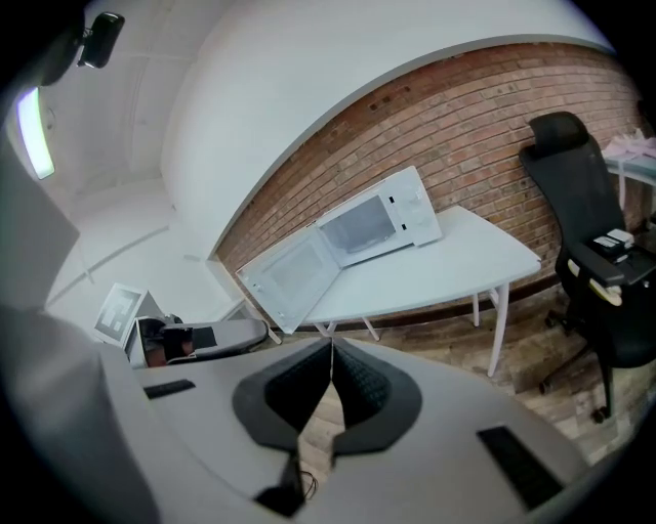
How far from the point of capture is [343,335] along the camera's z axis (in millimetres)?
1368

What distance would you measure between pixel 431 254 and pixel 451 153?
554 millimetres

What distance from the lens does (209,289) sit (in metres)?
1.750

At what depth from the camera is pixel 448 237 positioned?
429 millimetres

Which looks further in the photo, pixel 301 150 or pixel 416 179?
pixel 301 150

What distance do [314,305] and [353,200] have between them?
15.68 inches

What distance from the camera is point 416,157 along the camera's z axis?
59.8cm

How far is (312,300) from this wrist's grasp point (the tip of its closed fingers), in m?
0.439

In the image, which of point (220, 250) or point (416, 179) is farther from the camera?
point (220, 250)

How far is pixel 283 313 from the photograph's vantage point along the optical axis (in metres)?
0.436

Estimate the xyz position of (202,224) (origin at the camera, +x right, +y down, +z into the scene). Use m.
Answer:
(-1.435, -0.405, 1.431)

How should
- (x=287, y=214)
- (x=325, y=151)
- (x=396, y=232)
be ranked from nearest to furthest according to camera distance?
(x=396, y=232) < (x=325, y=151) < (x=287, y=214)

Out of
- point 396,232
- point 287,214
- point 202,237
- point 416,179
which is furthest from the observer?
point 202,237

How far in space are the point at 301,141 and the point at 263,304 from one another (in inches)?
32.36

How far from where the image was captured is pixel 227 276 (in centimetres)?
195.5

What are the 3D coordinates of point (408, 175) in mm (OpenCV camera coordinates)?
(228, -247, 388)

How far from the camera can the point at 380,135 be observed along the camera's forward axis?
0.615 metres

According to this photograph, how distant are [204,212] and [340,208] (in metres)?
1.565

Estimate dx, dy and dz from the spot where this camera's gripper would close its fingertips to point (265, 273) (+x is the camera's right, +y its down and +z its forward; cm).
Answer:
(-18.0, -1.4, 32.6)

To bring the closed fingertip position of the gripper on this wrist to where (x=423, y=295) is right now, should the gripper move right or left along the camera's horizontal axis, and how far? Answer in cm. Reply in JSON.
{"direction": "right", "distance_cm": 20.9}

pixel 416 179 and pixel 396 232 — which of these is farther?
pixel 396 232

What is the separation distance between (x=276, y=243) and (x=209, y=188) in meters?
0.809

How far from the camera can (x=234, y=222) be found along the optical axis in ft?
4.272

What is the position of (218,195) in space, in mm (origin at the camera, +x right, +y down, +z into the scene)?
(-941, -548, 1091)

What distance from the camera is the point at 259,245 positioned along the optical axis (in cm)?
136.8

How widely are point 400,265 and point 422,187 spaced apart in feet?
0.806

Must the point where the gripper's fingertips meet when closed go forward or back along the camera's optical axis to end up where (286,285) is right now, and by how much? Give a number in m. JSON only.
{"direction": "forward", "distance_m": 0.374}
